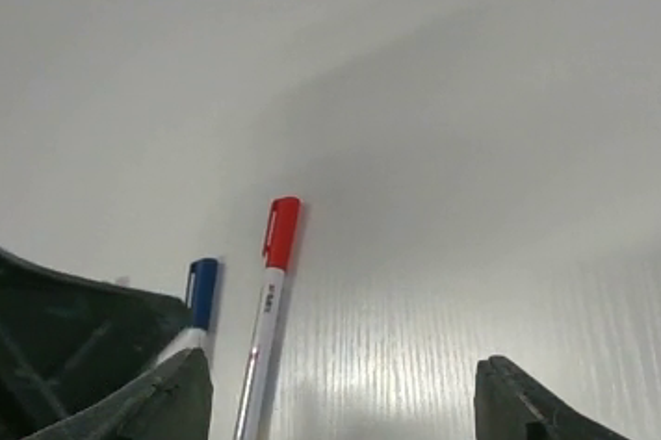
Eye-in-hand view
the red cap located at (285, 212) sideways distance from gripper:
4 centimeters to the left
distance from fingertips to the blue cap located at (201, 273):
26 centimeters
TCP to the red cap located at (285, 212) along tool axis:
19 centimeters
